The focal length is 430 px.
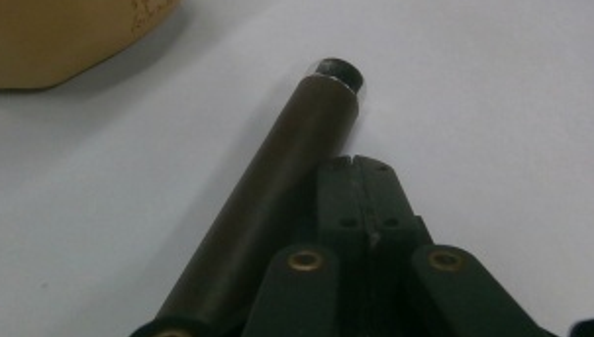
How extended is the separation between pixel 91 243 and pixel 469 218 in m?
0.100

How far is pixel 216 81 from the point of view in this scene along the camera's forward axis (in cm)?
12.7

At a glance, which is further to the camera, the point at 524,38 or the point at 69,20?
the point at 524,38

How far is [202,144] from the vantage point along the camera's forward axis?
11.5 cm

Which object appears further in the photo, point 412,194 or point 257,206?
point 412,194

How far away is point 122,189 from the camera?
10.4 centimetres

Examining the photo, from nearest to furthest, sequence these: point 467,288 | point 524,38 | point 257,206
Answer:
point 467,288
point 257,206
point 524,38

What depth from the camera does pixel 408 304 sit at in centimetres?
6.6

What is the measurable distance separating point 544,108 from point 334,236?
0.125m

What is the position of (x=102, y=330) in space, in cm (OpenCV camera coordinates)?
(-4.0, 3.3, 8.8)

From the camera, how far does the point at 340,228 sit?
72 mm

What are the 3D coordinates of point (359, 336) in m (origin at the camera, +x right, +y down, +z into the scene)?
(0.011, 0.029, 0.073)

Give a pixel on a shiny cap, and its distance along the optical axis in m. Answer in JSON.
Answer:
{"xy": [340, 73], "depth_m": 0.105}

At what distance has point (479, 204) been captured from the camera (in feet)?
0.412

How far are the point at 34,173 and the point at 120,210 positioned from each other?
22mm

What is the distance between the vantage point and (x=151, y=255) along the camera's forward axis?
3.84 inches

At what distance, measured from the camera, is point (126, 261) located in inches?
3.77
